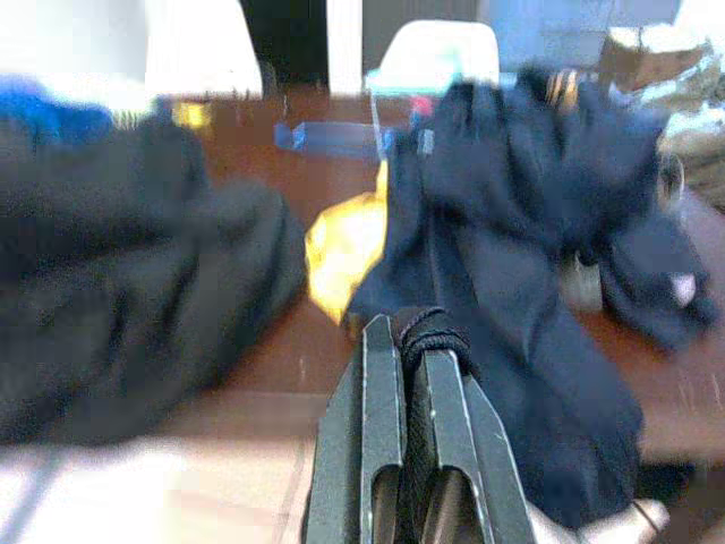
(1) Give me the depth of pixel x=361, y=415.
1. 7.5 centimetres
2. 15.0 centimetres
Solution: 1. 7.5 centimetres
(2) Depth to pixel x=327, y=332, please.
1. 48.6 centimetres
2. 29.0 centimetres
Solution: 2. 29.0 centimetres
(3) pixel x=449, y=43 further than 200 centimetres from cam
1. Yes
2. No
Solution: 2. No
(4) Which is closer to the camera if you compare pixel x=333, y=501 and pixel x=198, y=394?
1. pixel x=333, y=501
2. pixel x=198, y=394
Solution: 1. pixel x=333, y=501
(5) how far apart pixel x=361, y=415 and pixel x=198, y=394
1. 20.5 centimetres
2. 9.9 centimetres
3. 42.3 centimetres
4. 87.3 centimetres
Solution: 1. 20.5 centimetres
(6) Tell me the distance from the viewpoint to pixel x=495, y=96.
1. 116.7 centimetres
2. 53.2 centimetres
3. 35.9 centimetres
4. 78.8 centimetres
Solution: 3. 35.9 centimetres
